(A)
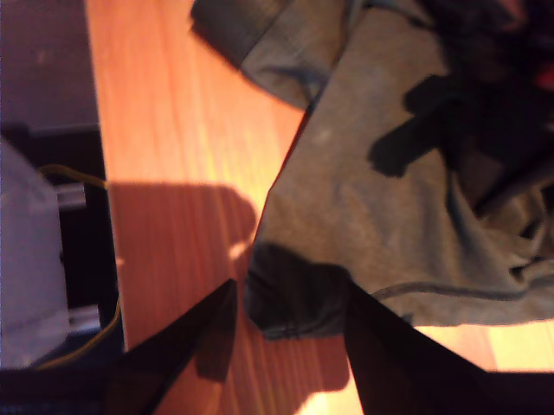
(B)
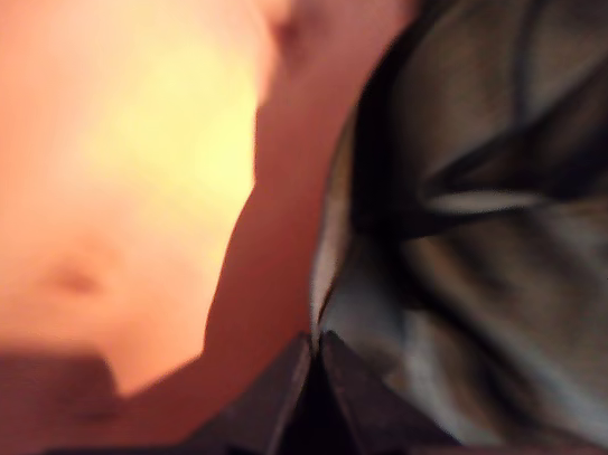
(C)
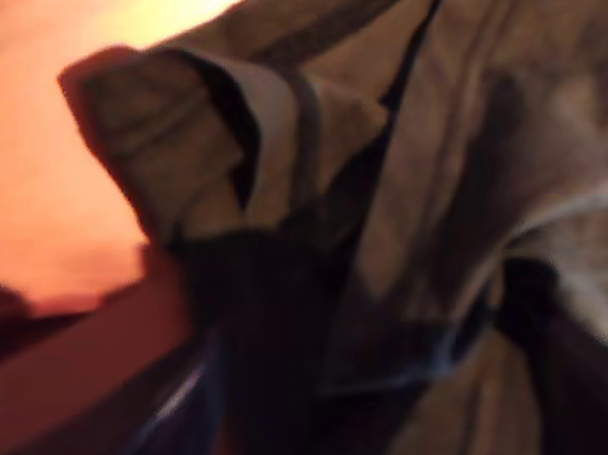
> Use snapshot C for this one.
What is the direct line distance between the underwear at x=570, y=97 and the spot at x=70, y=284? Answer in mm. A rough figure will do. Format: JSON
{"result_mm": 101}
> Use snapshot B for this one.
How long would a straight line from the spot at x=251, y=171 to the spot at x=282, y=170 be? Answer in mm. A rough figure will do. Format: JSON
{"result_mm": 14}
